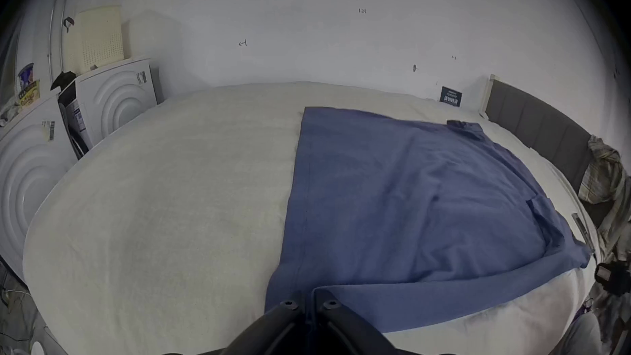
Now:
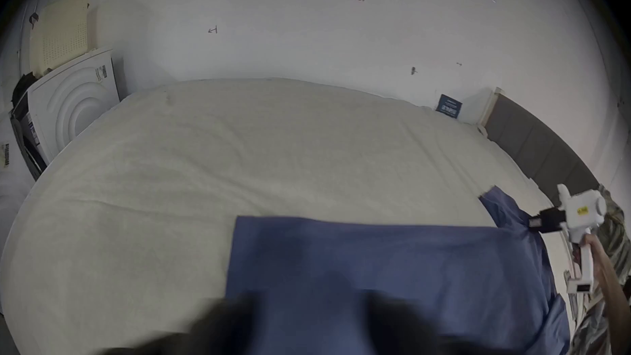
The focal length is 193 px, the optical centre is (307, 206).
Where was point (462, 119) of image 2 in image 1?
[463, 107]
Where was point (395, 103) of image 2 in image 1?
[401, 95]
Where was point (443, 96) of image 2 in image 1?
[444, 88]
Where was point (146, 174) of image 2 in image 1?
[222, 123]
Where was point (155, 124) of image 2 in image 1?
[213, 105]
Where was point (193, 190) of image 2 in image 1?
[266, 126]
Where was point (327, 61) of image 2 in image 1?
[341, 66]
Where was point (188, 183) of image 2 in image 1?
[260, 123]
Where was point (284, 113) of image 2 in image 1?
[316, 98]
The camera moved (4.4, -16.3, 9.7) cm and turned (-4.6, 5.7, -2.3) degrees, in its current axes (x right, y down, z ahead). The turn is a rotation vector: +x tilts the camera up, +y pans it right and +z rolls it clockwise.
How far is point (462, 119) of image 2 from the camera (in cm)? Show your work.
In image 1: (463, 107)
Lens distortion: too large to triangulate
Estimated depth ~ 85.3 cm
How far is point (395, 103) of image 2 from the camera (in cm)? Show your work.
In image 1: (401, 95)
Lens distortion: too large to triangulate
Estimated depth ~ 68.5 cm
